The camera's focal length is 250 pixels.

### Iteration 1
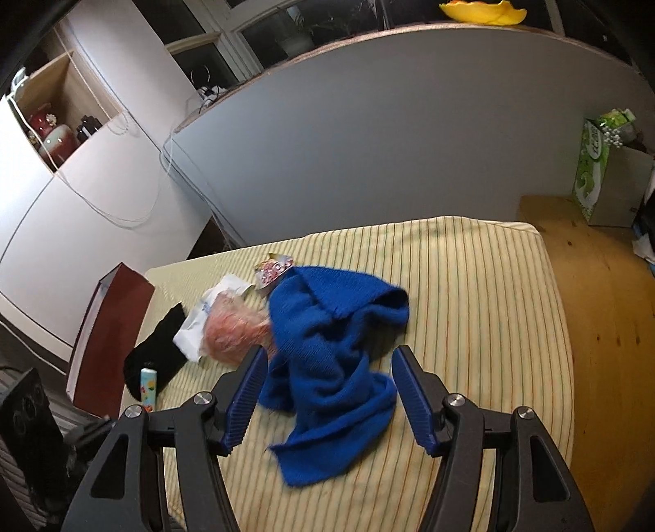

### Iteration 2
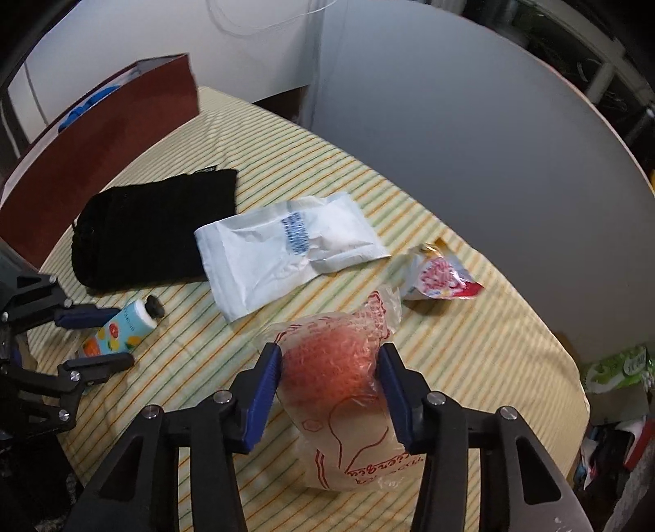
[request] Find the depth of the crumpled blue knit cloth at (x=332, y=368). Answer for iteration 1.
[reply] 167mm
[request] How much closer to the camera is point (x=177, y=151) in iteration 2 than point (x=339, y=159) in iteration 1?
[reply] 330mm
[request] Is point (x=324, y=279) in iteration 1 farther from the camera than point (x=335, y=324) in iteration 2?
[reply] yes
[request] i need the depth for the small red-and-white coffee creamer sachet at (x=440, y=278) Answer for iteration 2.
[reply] 162mm
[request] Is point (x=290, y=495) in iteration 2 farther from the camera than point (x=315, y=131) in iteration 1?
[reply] no
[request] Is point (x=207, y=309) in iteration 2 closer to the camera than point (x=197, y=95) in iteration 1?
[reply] yes
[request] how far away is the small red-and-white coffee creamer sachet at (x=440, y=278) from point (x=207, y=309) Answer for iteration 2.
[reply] 158mm
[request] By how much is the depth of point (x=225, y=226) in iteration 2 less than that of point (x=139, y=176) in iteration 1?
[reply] 363mm
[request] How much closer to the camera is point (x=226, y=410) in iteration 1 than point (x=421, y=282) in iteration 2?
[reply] 92mm
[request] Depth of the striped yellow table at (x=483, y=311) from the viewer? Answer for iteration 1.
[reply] 177mm
